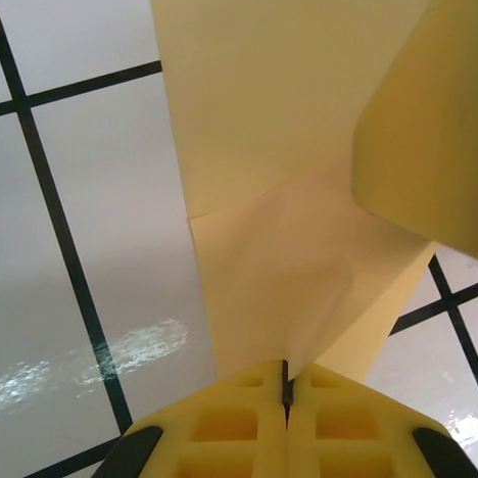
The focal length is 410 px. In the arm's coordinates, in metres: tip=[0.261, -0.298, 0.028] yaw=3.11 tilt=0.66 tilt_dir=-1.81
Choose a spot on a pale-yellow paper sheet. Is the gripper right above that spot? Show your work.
Pale-yellow paper sheet: pixel (274, 69)
Going straight down, the gripper lands at: (275, 369)
Offset right in the picture ≈ -0.001 m
Offset up in the picture ≈ 0.093 m
Picture right, in the arm's axes = (cos(yaw), sin(yaw)) = (cos(3.11), sin(3.11)) = (-1.000, 0.032)
Picture up, in the arm's axes = (-sin(yaw), cos(yaw)) = (-0.032, -1.000)
Move = offset right × picture right + offset up × picture up = -0.001 × (-1.000, 0.032) + 0.093 × (-0.032, -1.000) = (-0.002, -0.093) m
Target = tip + move = (0.261, -0.298) + (-0.002, -0.093) = (0.259, -0.391) m
Length of the move = √((-0.002)² + (-0.093)²) = 0.093 m
Lined up (within 0.02 m)? 0.093 ≥ 0.02, so no
